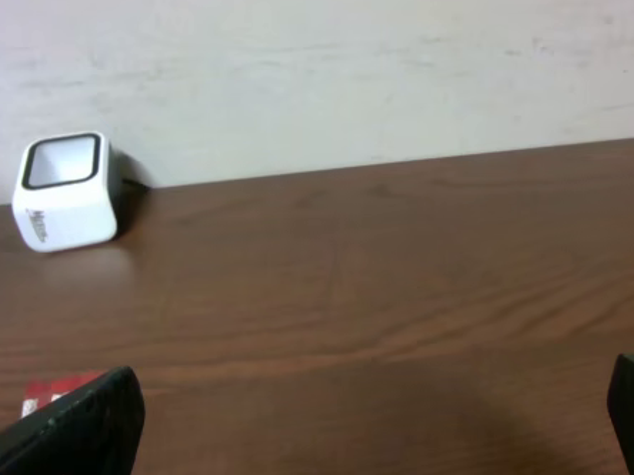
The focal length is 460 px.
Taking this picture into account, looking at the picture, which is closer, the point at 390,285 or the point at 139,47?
the point at 390,285

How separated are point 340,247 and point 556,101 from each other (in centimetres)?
35.3

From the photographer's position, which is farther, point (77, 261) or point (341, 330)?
point (77, 261)

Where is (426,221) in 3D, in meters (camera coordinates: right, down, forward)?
(0.111, -0.016, 0.458)

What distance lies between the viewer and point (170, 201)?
1.871ft

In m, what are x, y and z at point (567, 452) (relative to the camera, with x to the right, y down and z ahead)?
(0.135, 0.116, 0.236)

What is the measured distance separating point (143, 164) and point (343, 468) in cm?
47.2

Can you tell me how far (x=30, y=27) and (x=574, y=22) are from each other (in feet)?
1.983

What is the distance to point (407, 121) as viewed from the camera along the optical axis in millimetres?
569

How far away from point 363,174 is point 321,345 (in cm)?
28.9

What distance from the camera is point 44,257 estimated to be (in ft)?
1.617

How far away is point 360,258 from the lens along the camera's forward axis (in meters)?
0.417

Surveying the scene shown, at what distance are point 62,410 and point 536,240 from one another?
40.5cm

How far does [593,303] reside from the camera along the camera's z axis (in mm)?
326

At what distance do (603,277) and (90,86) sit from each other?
0.566m

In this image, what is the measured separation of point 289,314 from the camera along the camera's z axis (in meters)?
0.367

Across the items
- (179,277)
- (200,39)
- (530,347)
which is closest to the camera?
(530,347)

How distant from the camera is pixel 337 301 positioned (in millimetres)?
370

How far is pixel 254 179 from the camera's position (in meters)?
0.595

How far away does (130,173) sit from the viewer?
608mm

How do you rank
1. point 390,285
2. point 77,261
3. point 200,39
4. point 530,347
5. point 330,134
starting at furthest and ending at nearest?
point 330,134 → point 200,39 → point 77,261 → point 390,285 → point 530,347

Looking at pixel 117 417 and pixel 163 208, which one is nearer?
pixel 117 417

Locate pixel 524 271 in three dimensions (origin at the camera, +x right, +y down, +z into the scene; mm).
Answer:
(173, 29, 369)
